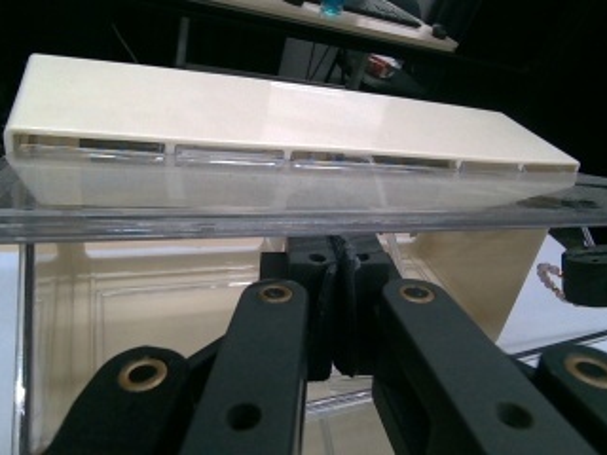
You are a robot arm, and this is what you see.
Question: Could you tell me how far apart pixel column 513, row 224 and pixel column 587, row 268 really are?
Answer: 13.4 cm

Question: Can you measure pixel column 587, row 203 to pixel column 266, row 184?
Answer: 11.8 cm

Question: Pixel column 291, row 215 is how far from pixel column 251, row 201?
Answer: 1.1 cm

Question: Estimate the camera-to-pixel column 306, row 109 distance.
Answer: 18.9 cm

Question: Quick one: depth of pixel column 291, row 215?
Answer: 9.3 cm

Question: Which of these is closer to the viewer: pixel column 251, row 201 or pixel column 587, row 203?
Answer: pixel column 251, row 201

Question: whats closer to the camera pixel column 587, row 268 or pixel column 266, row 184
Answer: pixel column 266, row 184

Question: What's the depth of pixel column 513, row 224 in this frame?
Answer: 11.3 cm

